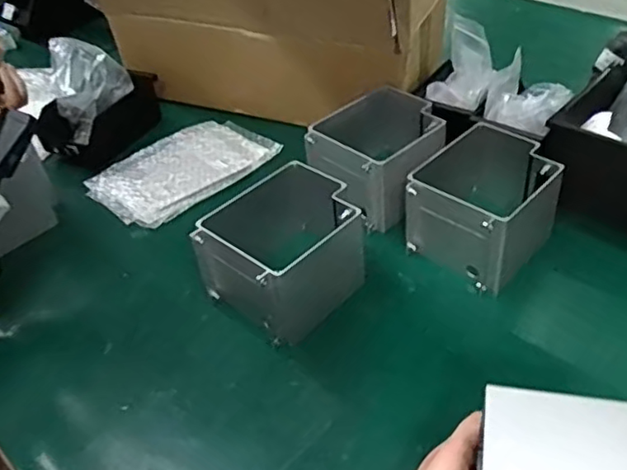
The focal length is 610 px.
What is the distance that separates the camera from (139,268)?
749 millimetres

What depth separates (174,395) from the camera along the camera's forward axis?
1.967ft

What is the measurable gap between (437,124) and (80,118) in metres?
0.506

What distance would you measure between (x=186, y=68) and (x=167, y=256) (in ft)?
1.093

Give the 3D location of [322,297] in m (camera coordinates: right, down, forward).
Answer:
(0.009, 0.065, 0.632)

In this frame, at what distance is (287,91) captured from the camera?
912 mm

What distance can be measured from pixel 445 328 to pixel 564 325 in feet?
0.425

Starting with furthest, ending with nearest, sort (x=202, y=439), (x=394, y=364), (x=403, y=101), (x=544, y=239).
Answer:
(x=403, y=101) → (x=544, y=239) → (x=394, y=364) → (x=202, y=439)

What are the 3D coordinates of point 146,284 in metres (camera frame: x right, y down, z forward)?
(-0.195, 0.058, 0.725)

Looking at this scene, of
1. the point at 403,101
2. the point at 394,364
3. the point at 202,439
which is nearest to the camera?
the point at 202,439

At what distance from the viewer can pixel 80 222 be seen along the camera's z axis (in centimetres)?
79.9

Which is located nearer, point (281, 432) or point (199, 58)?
point (281, 432)

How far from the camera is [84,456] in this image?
0.557 metres

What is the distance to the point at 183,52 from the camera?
2.984 ft

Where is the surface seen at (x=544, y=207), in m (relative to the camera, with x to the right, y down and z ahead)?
(0.250, -0.030, 0.645)

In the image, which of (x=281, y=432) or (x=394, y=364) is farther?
(x=394, y=364)

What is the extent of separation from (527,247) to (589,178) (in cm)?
11.8

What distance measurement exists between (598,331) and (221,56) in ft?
2.135

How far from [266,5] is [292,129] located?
0.584ft

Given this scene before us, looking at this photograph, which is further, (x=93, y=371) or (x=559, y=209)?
(x=559, y=209)

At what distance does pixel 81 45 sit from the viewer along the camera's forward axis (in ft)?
2.839

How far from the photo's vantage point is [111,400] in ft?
1.979

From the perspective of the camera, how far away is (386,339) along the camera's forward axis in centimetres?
63.8
